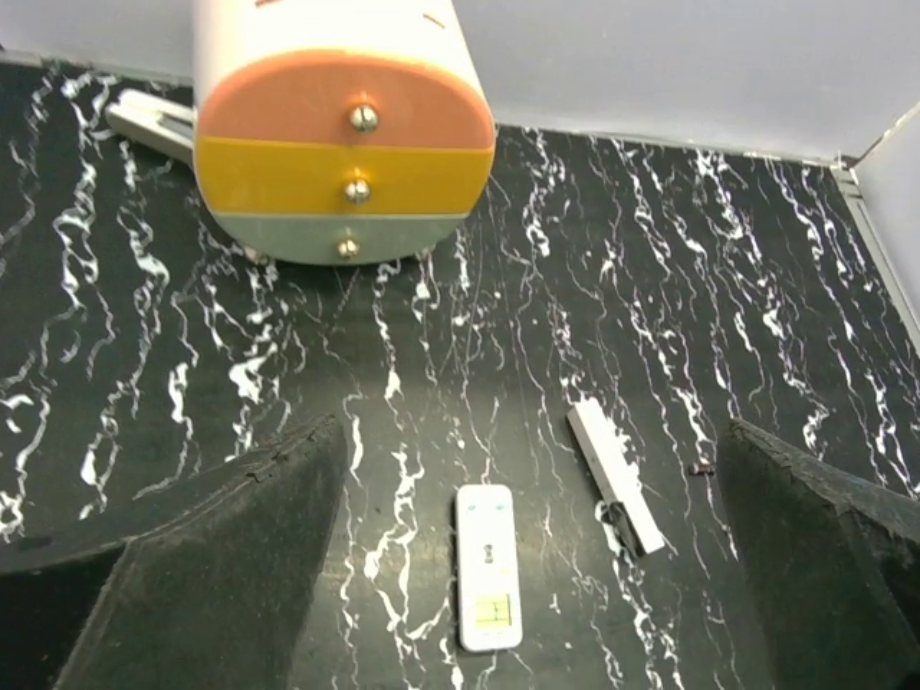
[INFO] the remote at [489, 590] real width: 49 mm
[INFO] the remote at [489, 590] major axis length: 133 mm
